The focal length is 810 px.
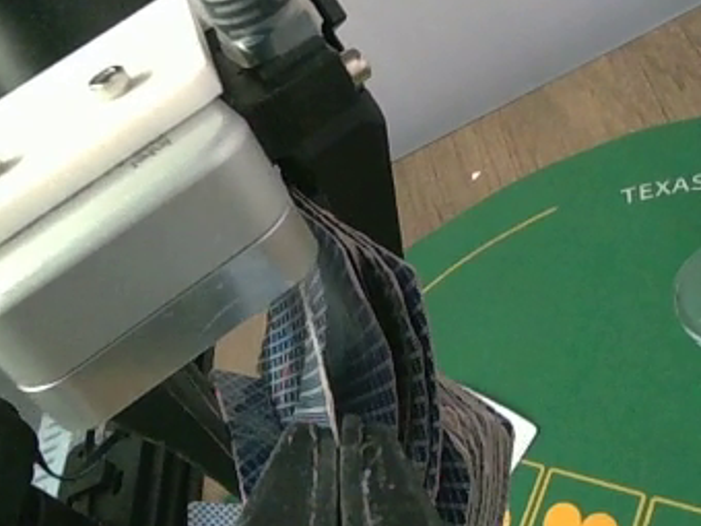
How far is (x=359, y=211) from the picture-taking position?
6.81 inches

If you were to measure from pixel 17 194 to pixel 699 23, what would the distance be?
1.605 feet

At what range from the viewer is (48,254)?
9.3 centimetres

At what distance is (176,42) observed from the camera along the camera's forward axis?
4.29 inches

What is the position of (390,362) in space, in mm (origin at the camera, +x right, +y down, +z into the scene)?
(6, 16, 133)

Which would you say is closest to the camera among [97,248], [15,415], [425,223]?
[97,248]

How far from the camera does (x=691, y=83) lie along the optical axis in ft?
1.51

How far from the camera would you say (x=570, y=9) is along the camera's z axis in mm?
570

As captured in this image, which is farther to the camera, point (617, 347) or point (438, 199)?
point (438, 199)

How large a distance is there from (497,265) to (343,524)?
387 millimetres

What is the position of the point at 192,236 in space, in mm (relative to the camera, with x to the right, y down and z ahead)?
(-19, -3, 98)

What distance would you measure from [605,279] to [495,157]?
0.13 metres

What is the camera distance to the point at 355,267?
13.3cm

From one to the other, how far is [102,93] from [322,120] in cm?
2.9

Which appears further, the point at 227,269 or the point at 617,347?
the point at 617,347

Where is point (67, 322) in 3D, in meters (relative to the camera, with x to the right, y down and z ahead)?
(-0.034, 0.007, 0.096)

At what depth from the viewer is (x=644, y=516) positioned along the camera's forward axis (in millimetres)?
332

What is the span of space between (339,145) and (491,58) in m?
0.46

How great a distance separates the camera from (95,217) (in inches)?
3.70

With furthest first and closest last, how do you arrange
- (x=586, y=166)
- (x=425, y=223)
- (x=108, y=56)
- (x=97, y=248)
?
(x=425, y=223)
(x=586, y=166)
(x=108, y=56)
(x=97, y=248)

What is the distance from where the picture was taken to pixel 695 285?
37.1 cm

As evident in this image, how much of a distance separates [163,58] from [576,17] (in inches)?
20.75

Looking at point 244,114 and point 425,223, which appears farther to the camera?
point 425,223
